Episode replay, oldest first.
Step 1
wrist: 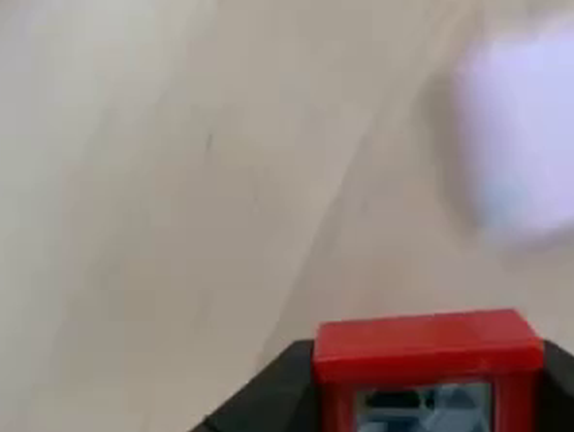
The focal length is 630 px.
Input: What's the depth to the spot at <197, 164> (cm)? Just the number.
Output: 16.8
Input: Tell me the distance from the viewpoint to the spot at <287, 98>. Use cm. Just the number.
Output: 16.8
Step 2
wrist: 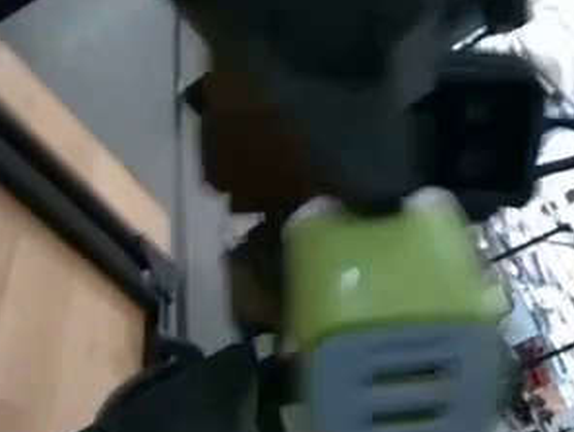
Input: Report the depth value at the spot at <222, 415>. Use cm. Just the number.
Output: 8.6
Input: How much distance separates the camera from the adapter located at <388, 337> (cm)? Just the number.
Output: 9.4
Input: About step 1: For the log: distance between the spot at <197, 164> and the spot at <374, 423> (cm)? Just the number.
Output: 9.9
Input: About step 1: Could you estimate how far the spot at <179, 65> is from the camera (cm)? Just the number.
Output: 17.0
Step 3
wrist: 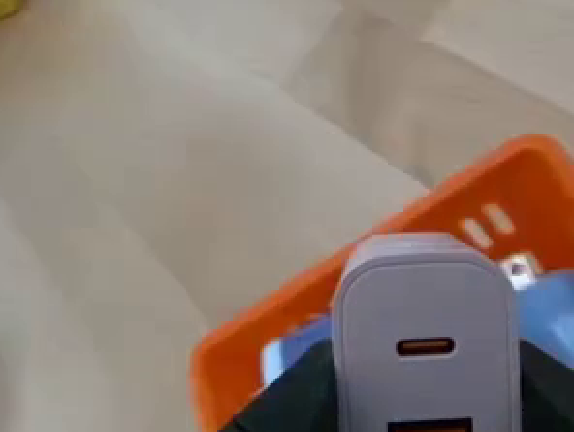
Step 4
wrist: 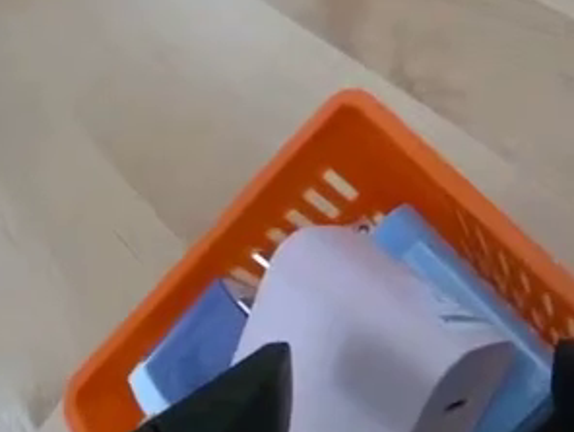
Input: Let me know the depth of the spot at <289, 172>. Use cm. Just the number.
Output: 15.7
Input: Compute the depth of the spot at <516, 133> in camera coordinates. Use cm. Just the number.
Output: 18.6
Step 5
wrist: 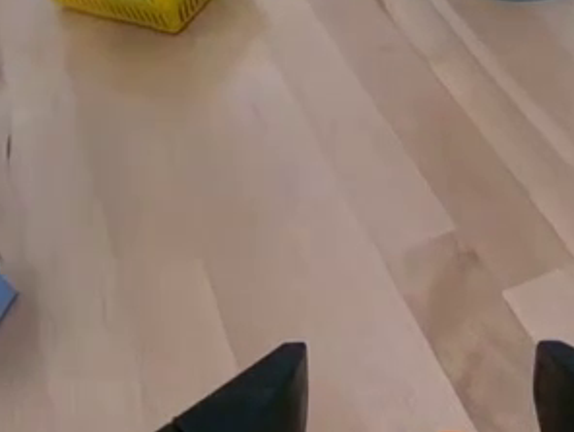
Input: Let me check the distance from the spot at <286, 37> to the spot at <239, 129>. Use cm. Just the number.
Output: 9.9
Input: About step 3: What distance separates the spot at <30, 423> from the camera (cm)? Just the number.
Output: 29.5
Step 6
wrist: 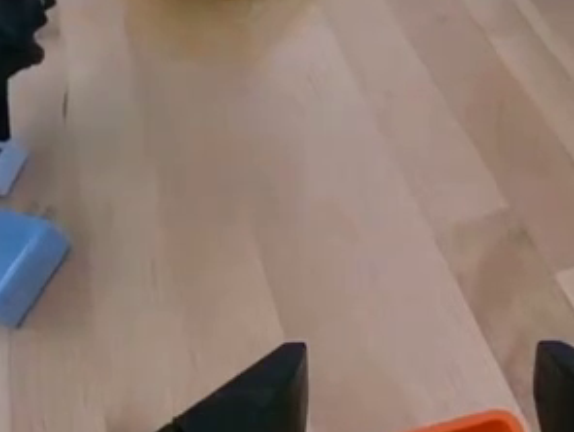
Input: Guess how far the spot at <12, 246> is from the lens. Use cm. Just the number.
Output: 35.7
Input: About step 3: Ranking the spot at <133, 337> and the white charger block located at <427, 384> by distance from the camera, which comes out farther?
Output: spot at <133, 337>
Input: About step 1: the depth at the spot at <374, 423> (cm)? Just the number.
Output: 8.6
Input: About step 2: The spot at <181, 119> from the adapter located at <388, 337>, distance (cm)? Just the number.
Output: 365.6
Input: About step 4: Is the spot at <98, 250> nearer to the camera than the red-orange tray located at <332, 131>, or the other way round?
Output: red-orange tray located at <332, 131>
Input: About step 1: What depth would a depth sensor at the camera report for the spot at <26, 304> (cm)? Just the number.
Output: 16.9
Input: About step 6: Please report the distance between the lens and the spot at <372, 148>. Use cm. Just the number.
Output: 38.5
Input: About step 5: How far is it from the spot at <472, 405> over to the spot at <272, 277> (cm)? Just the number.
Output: 12.9
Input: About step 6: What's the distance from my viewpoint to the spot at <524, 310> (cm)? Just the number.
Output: 30.0
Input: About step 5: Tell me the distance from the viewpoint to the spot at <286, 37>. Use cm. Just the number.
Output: 48.8
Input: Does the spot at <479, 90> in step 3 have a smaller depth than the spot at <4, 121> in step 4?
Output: Yes.
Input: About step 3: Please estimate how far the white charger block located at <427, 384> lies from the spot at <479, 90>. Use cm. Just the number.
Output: 16.6
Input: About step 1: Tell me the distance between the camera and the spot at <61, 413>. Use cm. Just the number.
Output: 16.8
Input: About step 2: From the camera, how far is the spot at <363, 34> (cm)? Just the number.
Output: 16.8
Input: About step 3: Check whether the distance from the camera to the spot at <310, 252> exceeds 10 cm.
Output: Yes.
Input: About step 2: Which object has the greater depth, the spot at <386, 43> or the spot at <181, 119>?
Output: spot at <181, 119>
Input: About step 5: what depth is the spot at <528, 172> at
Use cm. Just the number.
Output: 36.6
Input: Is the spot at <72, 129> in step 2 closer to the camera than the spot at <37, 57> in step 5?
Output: No.
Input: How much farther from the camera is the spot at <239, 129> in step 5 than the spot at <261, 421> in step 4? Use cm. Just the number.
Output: 34.9
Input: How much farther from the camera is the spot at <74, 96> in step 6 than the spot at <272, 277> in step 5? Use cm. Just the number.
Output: 11.8
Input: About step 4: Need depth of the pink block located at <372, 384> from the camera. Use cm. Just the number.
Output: 11.0
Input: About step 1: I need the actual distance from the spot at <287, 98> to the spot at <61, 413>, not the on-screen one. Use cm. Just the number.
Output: 10.0
